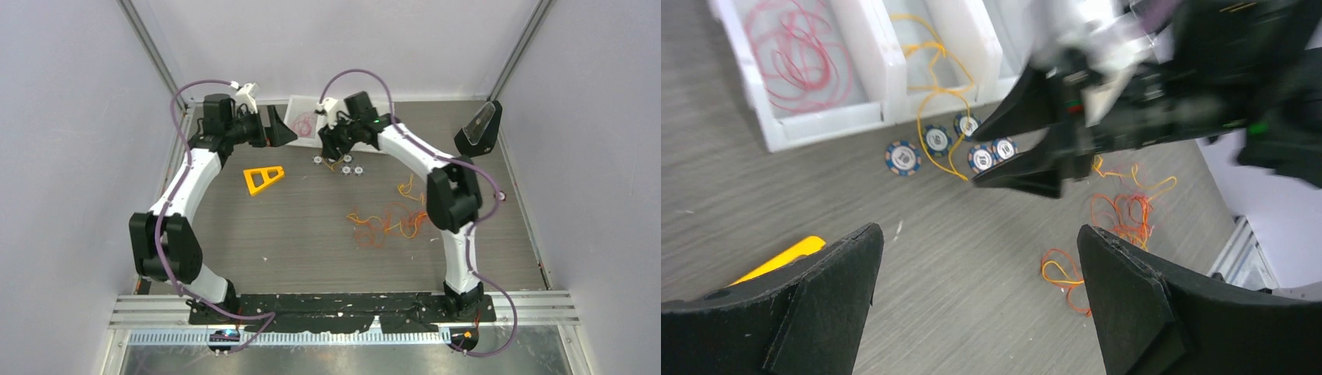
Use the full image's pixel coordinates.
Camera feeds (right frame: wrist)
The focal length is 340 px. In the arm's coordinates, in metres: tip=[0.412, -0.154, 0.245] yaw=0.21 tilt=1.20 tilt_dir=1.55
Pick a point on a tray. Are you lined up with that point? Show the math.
Tray: at (829, 124)
Spot straight below the gripper: (872, 258)
Offset right in the picture ≈ -0.059 m
Offset up in the picture ≈ 0.118 m
Picture right, in the arm's axes = (cos(yaw), sin(yaw)) = (cos(0.21), sin(0.21)) = (0.978, 0.208)
Picture up, in the arm's axes = (-sin(yaw), cos(yaw)) = (-0.208, 0.978)
Move = offset right × picture right + offset up × picture up = -0.059 × (0.978, 0.208) + 0.118 × (-0.208, 0.978) = (-0.082, 0.103) m
Target = tip + move = (0.412, -0.154) + (-0.082, 0.103) = (0.330, -0.051) m
Distance to move = √((-0.082)² + 0.103²) = 0.132 m
Lined up (within 0.02 m)? 0.132 ≥ 0.02, so no
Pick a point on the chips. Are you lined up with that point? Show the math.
Chips: at (903, 157)
Spot straight below the gripper: (872, 258)
Offset right in the picture ≈ 0.023 m
Offset up in the picture ≈ 0.115 m
Picture right, in the arm's axes = (cos(yaw), sin(yaw)) = (cos(0.21), sin(0.21)) = (0.978, 0.208)
Picture up, in the arm's axes = (-sin(yaw), cos(yaw)) = (-0.208, 0.978)
Move = offset right × picture right + offset up × picture up = 0.023 × (0.978, 0.208) + 0.115 × (-0.208, 0.978) = (-0.001, 0.117) m
Target = tip + move = (0.412, -0.154) + (-0.001, 0.117) = (0.411, -0.037) m
Distance to move = √((-0.001)² + 0.117²) = 0.117 m
Lined up (within 0.02 m)? 0.117 ≥ 0.02, so no
